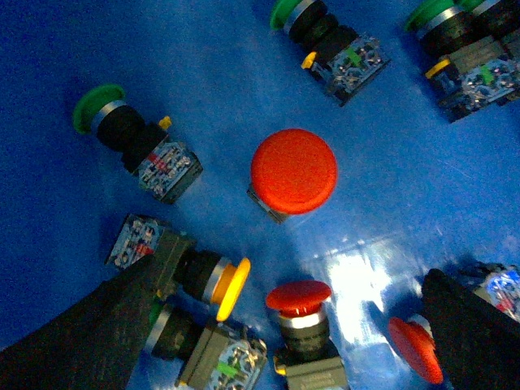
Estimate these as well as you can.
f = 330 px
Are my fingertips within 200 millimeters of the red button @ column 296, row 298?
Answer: yes
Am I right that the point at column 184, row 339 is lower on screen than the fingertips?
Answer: Yes.
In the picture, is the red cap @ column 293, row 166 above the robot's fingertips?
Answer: Yes.
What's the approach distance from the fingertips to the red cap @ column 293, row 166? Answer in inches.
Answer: 1.9 inches more.
